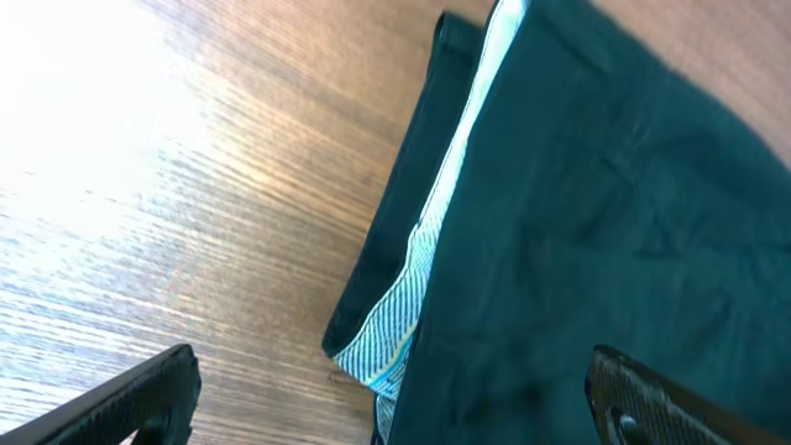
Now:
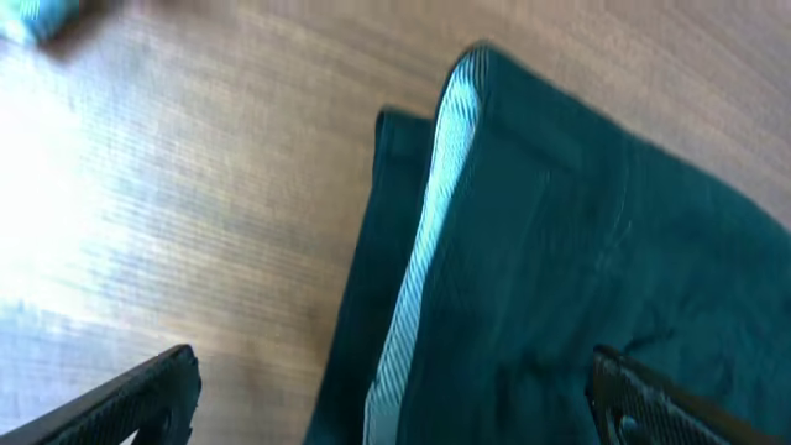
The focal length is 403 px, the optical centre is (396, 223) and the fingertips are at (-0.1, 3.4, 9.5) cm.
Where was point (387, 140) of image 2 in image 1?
[445, 34]
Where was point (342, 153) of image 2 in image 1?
[403, 54]
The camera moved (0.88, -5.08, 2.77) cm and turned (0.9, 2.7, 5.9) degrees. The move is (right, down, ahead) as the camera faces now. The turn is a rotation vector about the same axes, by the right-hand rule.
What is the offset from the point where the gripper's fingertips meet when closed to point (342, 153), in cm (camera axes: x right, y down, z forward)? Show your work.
In image 1: (403, 54)
Lens distortion: small
Without the rotation = (403, 54) rotated by (-0.9, -2.7, -5.9) degrees = (367, 62)
Shift in y = 62 − 153 = -91 px
Pixels from centre = 62 − 223 = -161 px
Depth = (focal length × move down − pixels from centre × move ahead) ÷ shift = (403 × (-5.08) − (-161) × 2.77) ÷ (-91) = (-2047.24 − (-445.97)) ÷ (-91) = -1601.27 ÷ (-91) = 17.6 cm
Right of the camera = (x − centre x) × depth ÷ focal length = (342 − 396) × 17.6 ÷ 403 = -2.4 cm
Down from the camera = (y − centre y) × depth ÷ focal length = (153 − 223) × 17.6 ÷ 403 = -3.1 cm
From the fingertips = (right, down, depth) − fingertips = (-2.4, -3.1, 17.6) − (-0.1, 3.4, 9.5) = (-2.3, -6.5, 8.1) cm
Between the fingers? no
